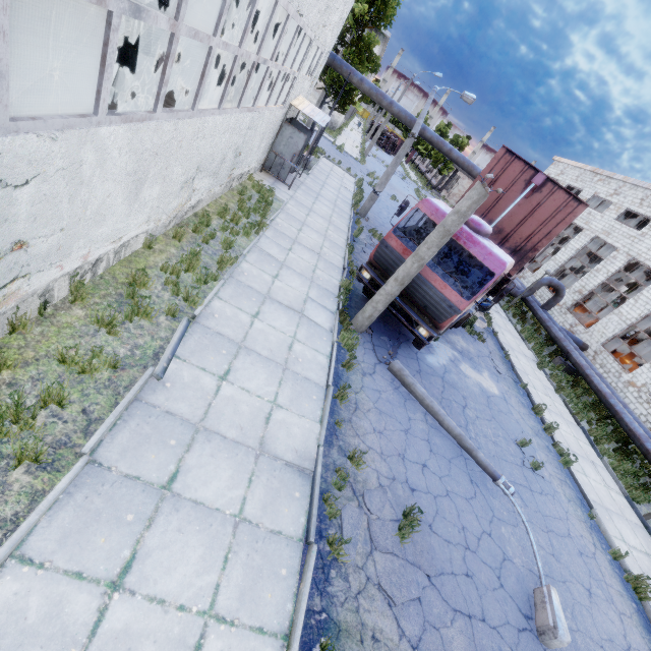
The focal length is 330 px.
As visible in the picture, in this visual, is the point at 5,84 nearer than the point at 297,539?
Yes

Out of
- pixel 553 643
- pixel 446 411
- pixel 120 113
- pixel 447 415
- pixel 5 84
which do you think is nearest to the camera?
pixel 5 84

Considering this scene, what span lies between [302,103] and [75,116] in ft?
40.2

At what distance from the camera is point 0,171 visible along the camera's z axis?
305 cm

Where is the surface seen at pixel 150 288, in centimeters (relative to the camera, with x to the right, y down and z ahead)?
(-335, -71, 621)

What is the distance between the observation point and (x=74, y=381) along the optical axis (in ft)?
14.4

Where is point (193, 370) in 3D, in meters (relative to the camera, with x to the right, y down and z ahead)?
(-2.24, 0.77, 5.53)

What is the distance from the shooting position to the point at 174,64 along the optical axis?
53.6 feet

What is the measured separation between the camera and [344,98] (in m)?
20.5

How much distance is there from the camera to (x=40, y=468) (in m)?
3.60

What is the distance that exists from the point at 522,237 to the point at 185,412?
10.8m

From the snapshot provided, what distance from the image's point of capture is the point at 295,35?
9328 mm

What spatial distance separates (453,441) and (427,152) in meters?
70.7

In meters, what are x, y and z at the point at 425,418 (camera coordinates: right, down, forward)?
(2.52, 2.34, 8.20)

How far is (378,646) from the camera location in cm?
416

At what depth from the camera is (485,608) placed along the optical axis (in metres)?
5.36

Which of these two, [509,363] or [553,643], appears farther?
[509,363]

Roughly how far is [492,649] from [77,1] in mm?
19604

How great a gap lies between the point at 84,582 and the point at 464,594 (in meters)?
5.44

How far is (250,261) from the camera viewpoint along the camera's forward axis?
8.90 meters

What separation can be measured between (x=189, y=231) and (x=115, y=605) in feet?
24.4

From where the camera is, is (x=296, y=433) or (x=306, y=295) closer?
(x=296, y=433)

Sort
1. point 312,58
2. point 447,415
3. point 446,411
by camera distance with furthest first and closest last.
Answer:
point 312,58 > point 446,411 > point 447,415
